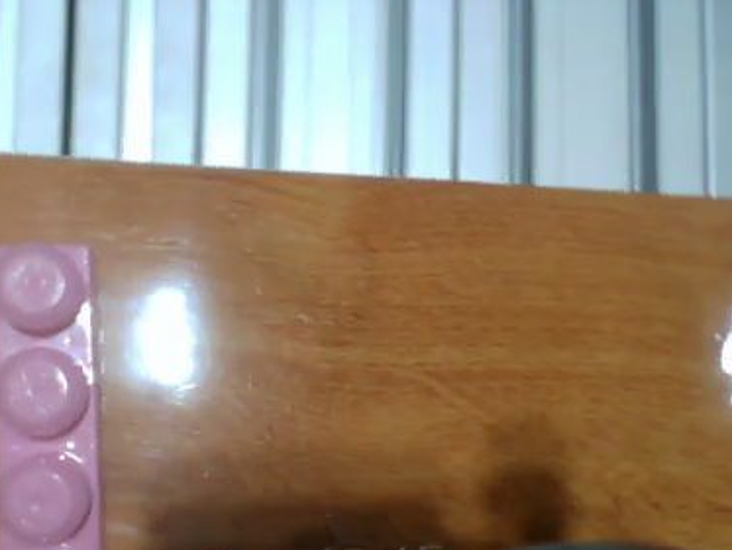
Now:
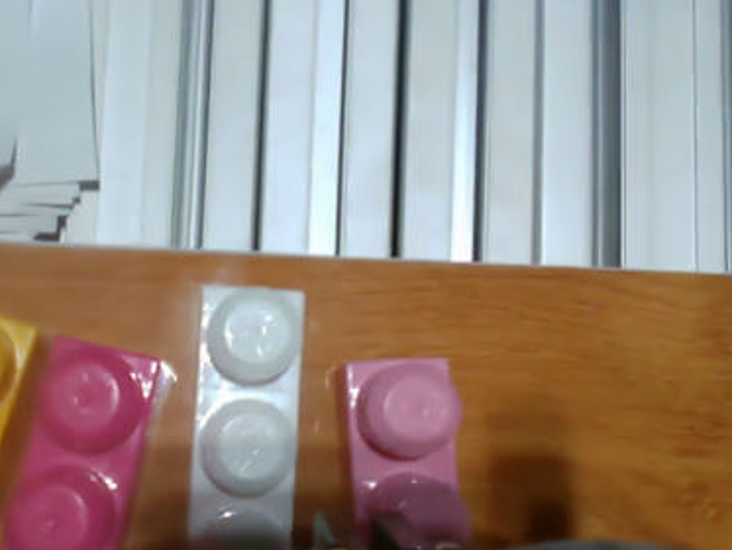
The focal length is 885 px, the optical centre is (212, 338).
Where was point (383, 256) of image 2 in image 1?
[52, 153]
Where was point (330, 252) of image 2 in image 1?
[5, 149]
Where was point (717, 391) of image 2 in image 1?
[360, 285]
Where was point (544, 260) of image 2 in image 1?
[206, 160]
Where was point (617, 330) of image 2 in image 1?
[269, 228]
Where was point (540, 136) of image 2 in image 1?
[208, 43]
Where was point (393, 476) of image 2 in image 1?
[22, 351]
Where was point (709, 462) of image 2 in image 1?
[349, 351]
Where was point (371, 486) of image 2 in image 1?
[4, 363]
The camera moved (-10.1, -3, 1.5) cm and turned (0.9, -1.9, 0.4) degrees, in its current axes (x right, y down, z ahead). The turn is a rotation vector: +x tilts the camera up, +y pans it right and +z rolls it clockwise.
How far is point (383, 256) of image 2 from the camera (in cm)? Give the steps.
Same point in image 1: (52, 153)
Lens distortion: small
Corrected for the turn = (52, 153) rotated by (-0.9, 1.9, -0.4) degrees = (81, 169)
Shift in x = 81 − 383 = -302 px
Pixels from centre = 81 − 212 = -131 px
Depth = (focal length × move right − pixels from centre × move ahead) ÷ shift = (885 × (-10.1) − (-131) × 1.5) ÷ (-302) = (-8938.5 − (-196.5)) ÷ (-302) = -8742 ÷ (-302) = 28.9 cm
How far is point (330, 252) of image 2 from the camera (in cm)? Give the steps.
Same point in image 1: (5, 149)
Lens distortion: small
Corrected for the turn = (5, 149) rotated by (-0.9, 1.9, -0.4) degrees = (35, 166)
Shift in x = 35 − 330 = -295 px
Pixels from centre = 35 − 212 = -177 px
Depth = (focal length × move right − pixels from centre × move ahead) ÷ shift = (885 × (-10.1) − (-177) × 1.5) ÷ (-295) = (-8938.5 − (-265.5)) ÷ (-295) = -8673 ÷ (-295) = 29.4 cm
